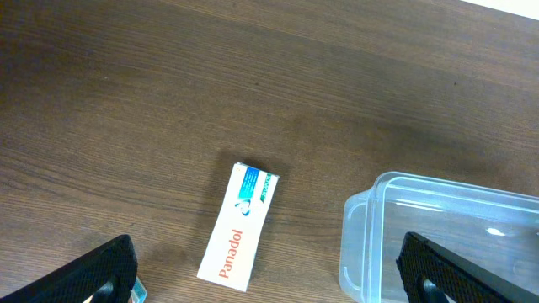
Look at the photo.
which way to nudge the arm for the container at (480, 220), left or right Right.
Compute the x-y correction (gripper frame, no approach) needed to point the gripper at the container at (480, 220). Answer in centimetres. Right: 27.3 cm, down: 16.2 cm.
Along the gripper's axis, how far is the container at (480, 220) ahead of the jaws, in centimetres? About 20.7 cm.
